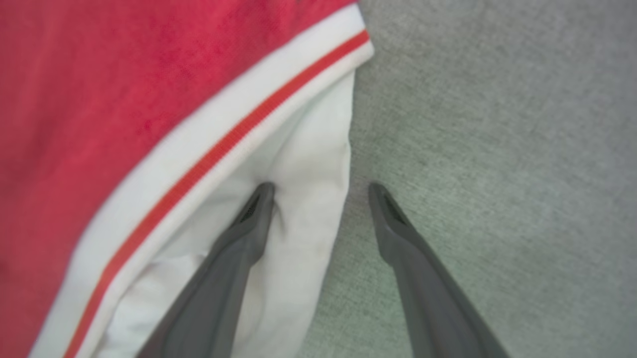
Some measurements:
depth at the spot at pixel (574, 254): 10 cm
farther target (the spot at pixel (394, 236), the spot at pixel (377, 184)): the spot at pixel (377, 184)
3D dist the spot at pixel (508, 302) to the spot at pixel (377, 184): 8 cm
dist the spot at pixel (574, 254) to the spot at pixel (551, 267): 1 cm
